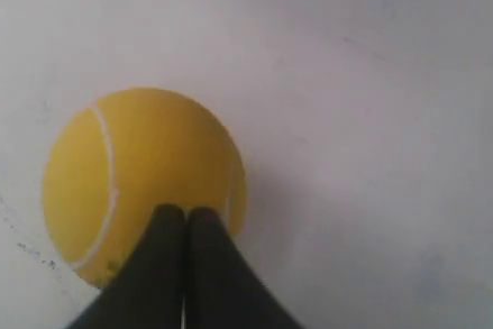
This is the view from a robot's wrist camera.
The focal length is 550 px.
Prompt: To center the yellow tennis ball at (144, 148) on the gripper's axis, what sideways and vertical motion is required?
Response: 0.3 inches left and 0.7 inches up

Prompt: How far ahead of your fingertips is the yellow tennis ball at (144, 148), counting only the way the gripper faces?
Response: Approx. 0.4 inches

